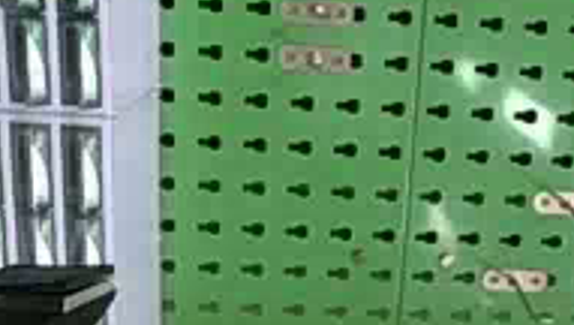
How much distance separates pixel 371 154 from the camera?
0.66 m

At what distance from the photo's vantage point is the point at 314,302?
707 millimetres

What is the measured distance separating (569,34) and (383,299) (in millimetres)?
338

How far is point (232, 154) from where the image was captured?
0.68m

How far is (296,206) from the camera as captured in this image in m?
0.68

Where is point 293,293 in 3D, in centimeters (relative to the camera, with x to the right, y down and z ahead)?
(1.0, 13.9, 70.9)

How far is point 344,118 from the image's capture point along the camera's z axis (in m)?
0.65

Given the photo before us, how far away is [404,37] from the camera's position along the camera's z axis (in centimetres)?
61.9

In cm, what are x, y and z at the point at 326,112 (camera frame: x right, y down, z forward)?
(4.1, -5.0, 65.1)

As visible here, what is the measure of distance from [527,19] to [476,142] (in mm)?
133

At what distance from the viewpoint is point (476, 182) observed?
0.65 metres

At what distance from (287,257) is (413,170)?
6.41 inches

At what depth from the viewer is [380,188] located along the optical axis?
66.3 cm

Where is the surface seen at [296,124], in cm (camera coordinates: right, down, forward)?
(1.2, -3.8, 66.0)

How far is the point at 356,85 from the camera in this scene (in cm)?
63.9
